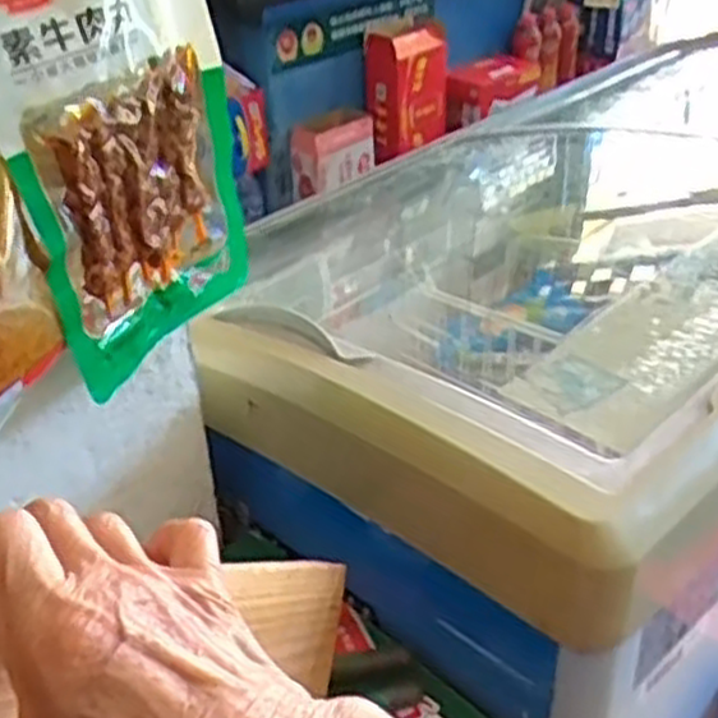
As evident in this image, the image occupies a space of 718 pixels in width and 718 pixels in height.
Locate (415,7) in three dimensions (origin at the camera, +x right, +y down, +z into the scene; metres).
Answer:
(0.155, -0.961, 2.562)

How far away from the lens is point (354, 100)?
2634 millimetres

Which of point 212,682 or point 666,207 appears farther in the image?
point 666,207

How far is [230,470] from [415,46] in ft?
6.919

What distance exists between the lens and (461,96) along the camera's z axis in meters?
2.653

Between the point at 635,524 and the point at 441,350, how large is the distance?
26.98 inches

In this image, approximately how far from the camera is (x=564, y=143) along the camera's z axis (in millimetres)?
1109

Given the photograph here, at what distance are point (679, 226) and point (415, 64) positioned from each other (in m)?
1.080

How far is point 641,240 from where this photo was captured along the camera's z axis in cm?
192.2

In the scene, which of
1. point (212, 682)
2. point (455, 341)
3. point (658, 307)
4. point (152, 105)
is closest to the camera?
point (212, 682)

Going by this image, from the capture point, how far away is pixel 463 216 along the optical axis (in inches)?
44.99

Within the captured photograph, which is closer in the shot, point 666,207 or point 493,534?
point 493,534

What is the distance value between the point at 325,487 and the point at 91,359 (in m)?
0.196

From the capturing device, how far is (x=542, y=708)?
60.5 centimetres

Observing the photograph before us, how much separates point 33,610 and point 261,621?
209 mm

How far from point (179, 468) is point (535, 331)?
0.496 meters

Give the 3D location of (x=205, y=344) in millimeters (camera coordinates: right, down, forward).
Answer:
(-122, -12, 755)

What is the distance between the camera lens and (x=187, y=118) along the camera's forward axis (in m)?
0.578

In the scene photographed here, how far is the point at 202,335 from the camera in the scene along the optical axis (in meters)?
0.769

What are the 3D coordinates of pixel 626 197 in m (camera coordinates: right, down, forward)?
(0.512, -0.309, 1.815)

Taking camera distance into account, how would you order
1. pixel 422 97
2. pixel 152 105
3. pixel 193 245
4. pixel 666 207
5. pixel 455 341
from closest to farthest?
pixel 152 105, pixel 193 245, pixel 455 341, pixel 666 207, pixel 422 97

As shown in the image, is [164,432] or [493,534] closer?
[493,534]

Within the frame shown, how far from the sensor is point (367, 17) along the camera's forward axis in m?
2.577
